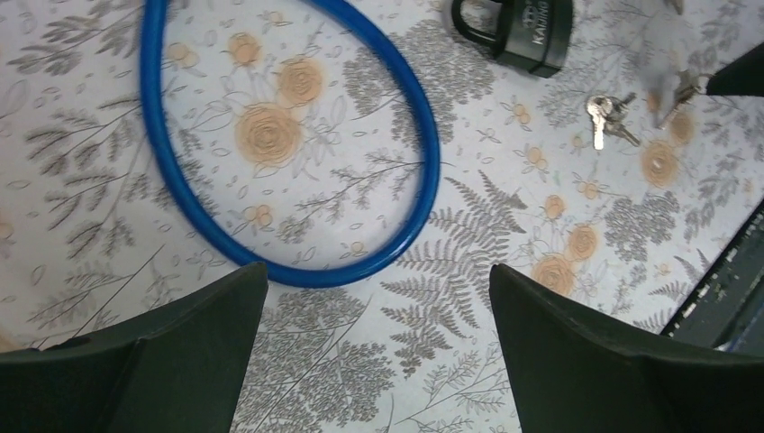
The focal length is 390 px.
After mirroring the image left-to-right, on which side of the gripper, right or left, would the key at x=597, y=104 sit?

left

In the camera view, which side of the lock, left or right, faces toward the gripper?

left

